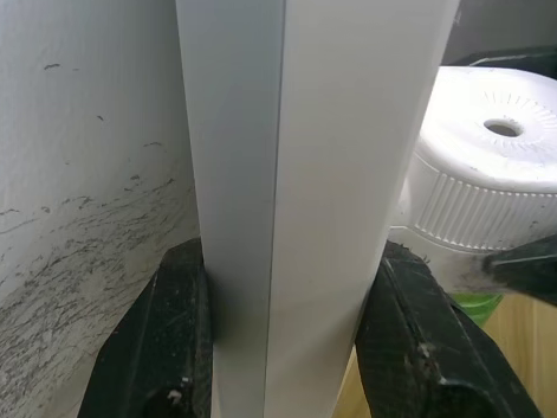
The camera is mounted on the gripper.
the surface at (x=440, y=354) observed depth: 6.3cm
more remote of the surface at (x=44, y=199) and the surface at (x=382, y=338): The surface at (x=44, y=199)
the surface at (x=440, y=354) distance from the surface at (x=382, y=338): 1.2cm
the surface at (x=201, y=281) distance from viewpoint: 7.5cm
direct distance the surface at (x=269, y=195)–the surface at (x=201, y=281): 2.0cm
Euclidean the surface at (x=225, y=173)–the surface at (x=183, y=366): 2.6cm
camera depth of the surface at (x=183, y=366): 6.1cm
